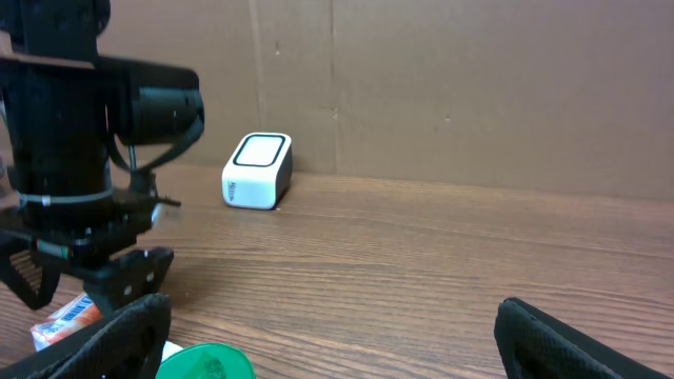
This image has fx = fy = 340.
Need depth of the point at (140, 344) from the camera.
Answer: about 0.083 meters
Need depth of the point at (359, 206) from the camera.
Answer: about 0.538 meters
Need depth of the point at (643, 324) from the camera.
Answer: about 0.318 meters
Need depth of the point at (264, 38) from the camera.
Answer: about 0.588 meters
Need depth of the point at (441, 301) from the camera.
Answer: about 0.349 meters
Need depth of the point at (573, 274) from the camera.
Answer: about 0.382 meters
